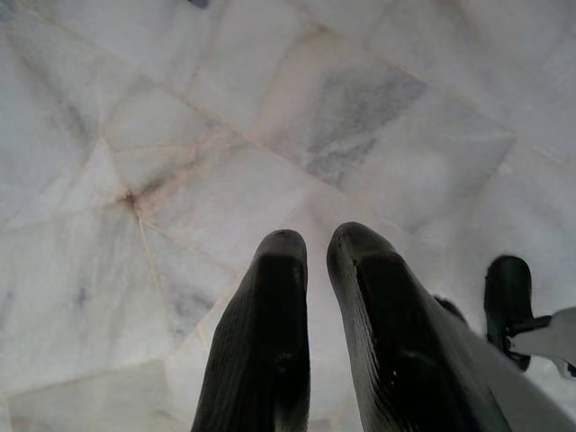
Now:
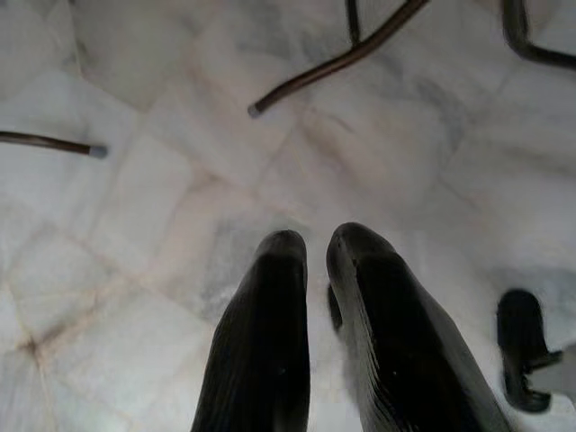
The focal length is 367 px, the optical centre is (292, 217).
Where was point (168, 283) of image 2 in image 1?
[273, 136]
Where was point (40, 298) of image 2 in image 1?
[138, 152]
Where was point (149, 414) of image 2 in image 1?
hidden
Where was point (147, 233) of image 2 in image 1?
[250, 86]
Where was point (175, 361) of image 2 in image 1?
[280, 214]
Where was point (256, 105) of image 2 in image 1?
out of view
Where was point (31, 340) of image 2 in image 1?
[130, 193]
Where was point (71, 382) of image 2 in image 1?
[171, 234]
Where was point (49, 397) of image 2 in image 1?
[150, 248]
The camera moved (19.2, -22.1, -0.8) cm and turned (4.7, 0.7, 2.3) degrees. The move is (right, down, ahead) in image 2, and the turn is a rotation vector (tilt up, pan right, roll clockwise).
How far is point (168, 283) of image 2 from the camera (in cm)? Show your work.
In image 1: (273, 136)
Lens distortion: small
Without the rotation = (273, 136) rotated by (-4.7, -0.7, -2.3) degrees = (266, 168)
Disparity in y = 168 − 283 = -115 px
Pixels from centre = 168 − 217 = -49 px
Depth = (focal length × move down − pixels from centre × move ahead) ÷ disparity = (367 × (-22.1) − (-49) × (-0.8)) ÷ (-115) = (-8110.7 − 39.2) ÷ (-115) = -8149.9 ÷ (-115) = 70.9 cm
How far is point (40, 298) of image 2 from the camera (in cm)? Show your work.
In image 1: (138, 152)
Lens distortion: small
Without the rotation = (138, 152) rotated by (-4.7, -0.7, -2.3) degrees = (132, 189)
Disparity in y = 189 − 298 = -109 px
Pixels from centre = 189 − 217 = -28 px
Depth = (focal length × move down − pixels from centre × move ahead) ÷ disparity = (367 × (-22.1) − (-28) × (-0.8)) ÷ (-109) = (-8110.7 − 22.4) ÷ (-109) = -8133.1 ÷ (-109) = 74.6 cm
